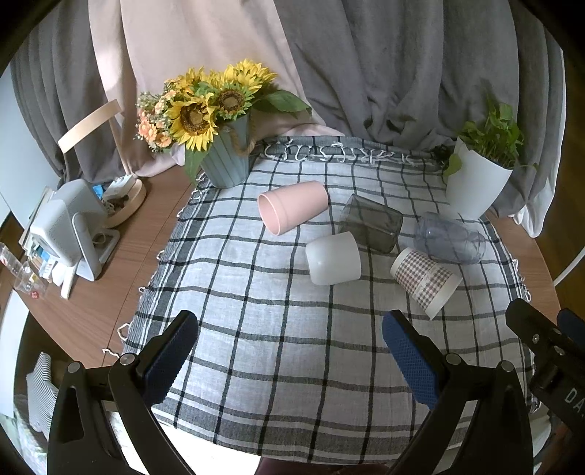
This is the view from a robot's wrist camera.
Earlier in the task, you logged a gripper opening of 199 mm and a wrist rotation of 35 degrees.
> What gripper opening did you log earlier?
I logged a gripper opening of 199 mm.
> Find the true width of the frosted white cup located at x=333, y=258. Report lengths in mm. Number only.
67
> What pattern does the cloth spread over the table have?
It has a grid of dark lines on a pale background, like a windowpane check.
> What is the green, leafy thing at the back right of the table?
It is a potted plant in a white pot.
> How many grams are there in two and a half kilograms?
There are 2,500 grams in two and a half kilograms.
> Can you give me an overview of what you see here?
I see a table with a fringed cloth on it and five cups lying on their sides in the middle. A vase of sunflowers and a potted plant stand towards the back, with grey and pale curtains behind them. Dark gripper parts show along the lower edges of the view.
